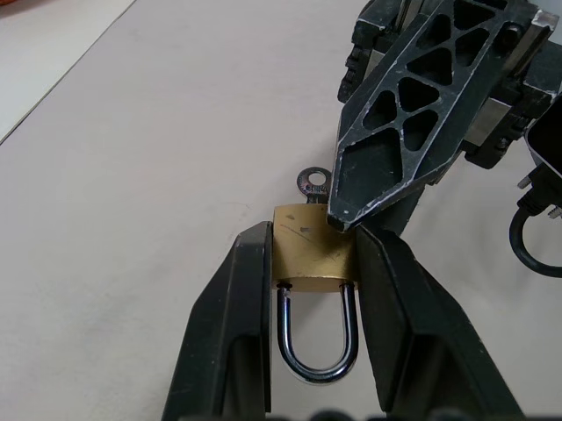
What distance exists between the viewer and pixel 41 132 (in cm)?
24.9

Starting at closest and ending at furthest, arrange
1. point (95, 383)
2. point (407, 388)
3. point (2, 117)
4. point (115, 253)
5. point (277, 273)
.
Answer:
point (407, 388) → point (277, 273) → point (95, 383) → point (115, 253) → point (2, 117)

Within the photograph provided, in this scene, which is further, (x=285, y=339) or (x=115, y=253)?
(x=115, y=253)

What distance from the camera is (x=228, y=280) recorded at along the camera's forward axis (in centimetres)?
7.1

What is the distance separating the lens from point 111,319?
0.169 meters

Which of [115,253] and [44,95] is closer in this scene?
[115,253]

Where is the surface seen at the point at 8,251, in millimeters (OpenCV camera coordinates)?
(-150, 22, 188)

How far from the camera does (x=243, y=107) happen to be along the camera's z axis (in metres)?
0.276

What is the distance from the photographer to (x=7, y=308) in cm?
16.9

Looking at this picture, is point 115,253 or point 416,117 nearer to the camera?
point 416,117

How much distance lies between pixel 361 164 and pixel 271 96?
223mm

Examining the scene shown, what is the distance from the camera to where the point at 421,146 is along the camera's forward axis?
0.260 feet

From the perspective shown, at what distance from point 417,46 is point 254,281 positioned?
0.072 m

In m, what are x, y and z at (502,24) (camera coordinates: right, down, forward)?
(0.054, -0.046, 0.083)

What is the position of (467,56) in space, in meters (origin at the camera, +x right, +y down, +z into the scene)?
(0.047, -0.039, 0.086)

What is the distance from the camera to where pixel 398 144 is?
0.079 meters

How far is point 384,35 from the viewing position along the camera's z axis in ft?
0.345

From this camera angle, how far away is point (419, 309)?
0.202 feet

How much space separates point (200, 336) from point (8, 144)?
262 mm

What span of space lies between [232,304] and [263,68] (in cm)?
28.8

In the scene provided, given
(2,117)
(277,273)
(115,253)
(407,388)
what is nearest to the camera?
(407,388)

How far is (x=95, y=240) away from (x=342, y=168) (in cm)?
16.7

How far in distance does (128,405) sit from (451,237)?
0.194 m
